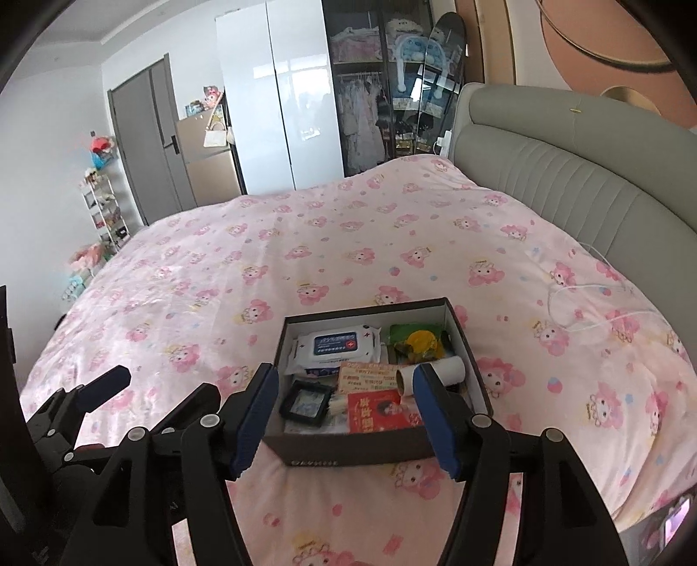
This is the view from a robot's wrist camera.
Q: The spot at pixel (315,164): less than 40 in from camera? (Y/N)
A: N
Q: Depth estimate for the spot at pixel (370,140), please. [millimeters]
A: 1736 mm
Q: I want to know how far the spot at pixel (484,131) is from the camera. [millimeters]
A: 908 mm
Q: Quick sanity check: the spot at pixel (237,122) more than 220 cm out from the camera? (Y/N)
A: N
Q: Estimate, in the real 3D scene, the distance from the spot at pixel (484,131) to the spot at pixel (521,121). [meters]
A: 0.262 m
